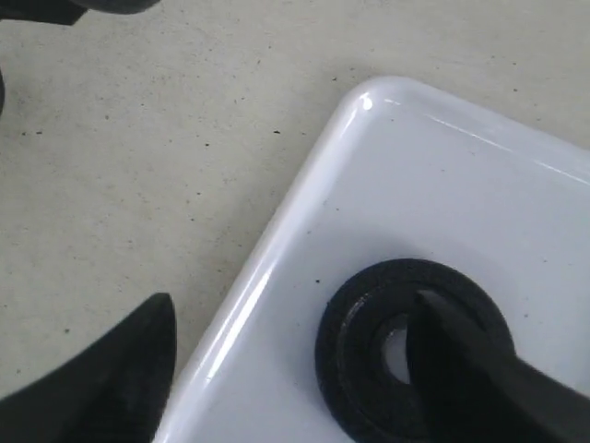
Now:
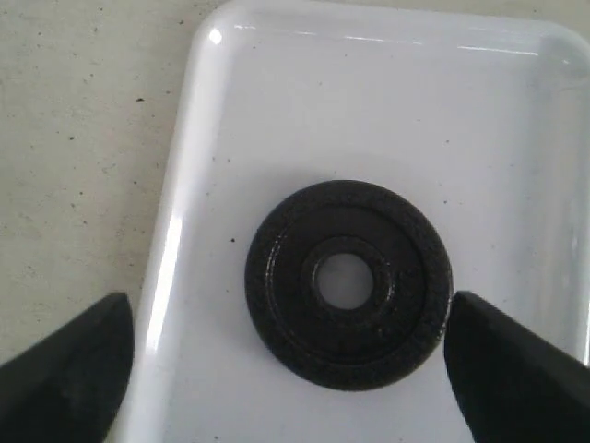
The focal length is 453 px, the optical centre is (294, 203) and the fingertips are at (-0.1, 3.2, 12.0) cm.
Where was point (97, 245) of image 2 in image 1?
[195, 243]
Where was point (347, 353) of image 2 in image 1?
[393, 423]
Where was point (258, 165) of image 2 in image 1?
[363, 223]
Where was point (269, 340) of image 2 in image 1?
[327, 385]
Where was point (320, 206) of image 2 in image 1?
[412, 280]
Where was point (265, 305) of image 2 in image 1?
[333, 352]
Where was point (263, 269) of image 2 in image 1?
[341, 319]
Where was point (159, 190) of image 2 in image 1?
[267, 215]
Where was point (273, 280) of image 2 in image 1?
[347, 331]
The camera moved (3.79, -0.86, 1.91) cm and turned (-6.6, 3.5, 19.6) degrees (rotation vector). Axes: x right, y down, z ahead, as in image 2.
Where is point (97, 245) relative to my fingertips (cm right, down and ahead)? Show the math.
Match in image 1: (195, 243)
Lens distortion: small
Corrected for the turn = (195, 243) rotated by (6.6, -3.5, -19.6) degrees = (178, 228)
Parallax in x = 178 − 97 = 81 px
Pixels from centre = 178 − 294 = -116 px
Depth = (focal length × move right − pixels from centre × move ahead) ÷ parallax = (453 × 3.79 − (-116) × 1.91) ÷ 81 = (1716.87 − (-221.56)) ÷ 81 = 1938.43 ÷ 81 = 23.9 cm
Right of the camera = (x − centre x) × depth ÷ focal length = (97 − 294) × 23.9 ÷ 453 = -10.4 cm
Down from the camera = (y − centre y) × depth ÷ focal length = (245 − 203) × 23.9 ÷ 453 = 2.2 cm
From the fingertips = (right, down, depth) − fingertips = (-10.4, 2.2, 23.9) − (-0.1, 3.2, 12.0) = (-10.3, -1.0, 11.9) cm
Would the fingertips close on that exact spot? no
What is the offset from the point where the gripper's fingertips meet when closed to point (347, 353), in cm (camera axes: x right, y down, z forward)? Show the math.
Match in image 1: (393, 423)
Lens distortion: small
Corrected for the turn = (393, 423) rotated by (6.6, -3.5, -19.6) degrees = (417, 322)
Parallax in x = 417 − 347 = 70 px
Pixels from centre = 417 − 294 = 123 px
Depth = (focal length × move right − pixels from centre × move ahead) ÷ parallax = (453 × 3.79 − 123 × 1.91) ÷ 70 = (1716.87 − 234.93) ÷ 70 = 1481.94 ÷ 70 = 21.2 cm
Right of the camera = (x − centre x) × depth ÷ focal length = (347 − 294) × 21.2 ÷ 453 = 2.5 cm
Down from the camera = (y − centre y) × depth ÷ focal length = (353 − 203) × 21.2 ÷ 453 = 7.0 cm
From the fingertips = (right, down, depth) − fingertips = (2.5, 7.0, 21.2) − (-0.1, 3.2, 12.0) = (2.6, 3.8, 9.2) cm
Would the fingertips close on that exact spot? no
